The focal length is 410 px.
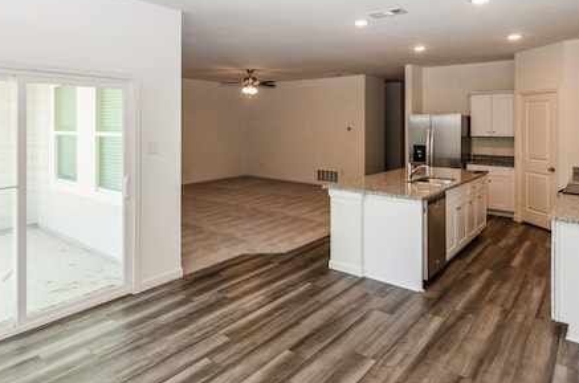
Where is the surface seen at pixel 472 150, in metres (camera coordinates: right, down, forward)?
(3.23, -0.76, 7.54)

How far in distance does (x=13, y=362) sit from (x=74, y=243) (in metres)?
1.09

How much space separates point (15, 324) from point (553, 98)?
6.73 m

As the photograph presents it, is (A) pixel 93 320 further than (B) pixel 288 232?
No

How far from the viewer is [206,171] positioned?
1058cm

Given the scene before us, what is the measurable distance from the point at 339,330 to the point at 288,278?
3.52ft

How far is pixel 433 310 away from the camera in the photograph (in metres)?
3.58

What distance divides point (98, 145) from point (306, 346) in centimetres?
240

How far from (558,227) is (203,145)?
847 cm

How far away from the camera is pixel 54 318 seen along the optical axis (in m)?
3.18

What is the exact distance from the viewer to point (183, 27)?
440 centimetres

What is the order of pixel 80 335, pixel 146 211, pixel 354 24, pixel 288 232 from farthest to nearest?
pixel 288 232 → pixel 354 24 → pixel 146 211 → pixel 80 335

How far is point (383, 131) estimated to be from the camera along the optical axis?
33.5ft

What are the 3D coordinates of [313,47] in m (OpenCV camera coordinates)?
(0.33, -2.07, 5.77)

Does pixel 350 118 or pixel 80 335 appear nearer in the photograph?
pixel 80 335

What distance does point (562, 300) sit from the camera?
3.23 metres

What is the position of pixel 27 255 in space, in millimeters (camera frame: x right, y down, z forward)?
(-1999, 481, 3033)

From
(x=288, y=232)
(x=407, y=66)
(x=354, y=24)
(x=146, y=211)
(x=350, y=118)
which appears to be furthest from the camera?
(x=350, y=118)

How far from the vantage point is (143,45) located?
348 cm

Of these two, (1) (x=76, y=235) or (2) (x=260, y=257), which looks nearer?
(1) (x=76, y=235)

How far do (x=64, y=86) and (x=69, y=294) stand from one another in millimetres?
1728

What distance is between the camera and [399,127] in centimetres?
1047

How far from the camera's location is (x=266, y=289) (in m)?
3.90
